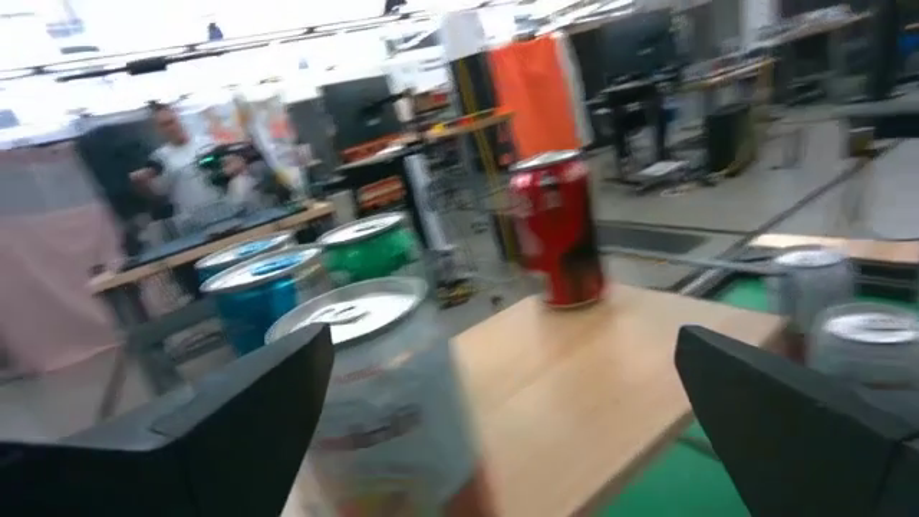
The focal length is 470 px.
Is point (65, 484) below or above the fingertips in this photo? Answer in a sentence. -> In the photo, point (65, 484) is below the fingertips.
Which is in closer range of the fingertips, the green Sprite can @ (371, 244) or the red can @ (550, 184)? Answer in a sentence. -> If you compare the green Sprite can @ (371, 244) and the red can @ (550, 184), the one nearest the gripper jaws is the green Sprite can.
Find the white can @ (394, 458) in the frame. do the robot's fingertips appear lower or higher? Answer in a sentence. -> The robot's fingertips are higher in the frame.
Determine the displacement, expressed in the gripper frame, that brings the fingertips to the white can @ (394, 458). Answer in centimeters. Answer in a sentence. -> Getting the fingertips onto the white can @ (394, 458) requires moving 3.3cm to the left, 5.9cm down and 2.7cm forward.
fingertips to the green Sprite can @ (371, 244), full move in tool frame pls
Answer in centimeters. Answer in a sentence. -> Measured from the fingertips in the gripper's own frame, the green Sprite can @ (371, 244) lies 6.6cm to the left, 2.9cm down and 16.7cm forward.
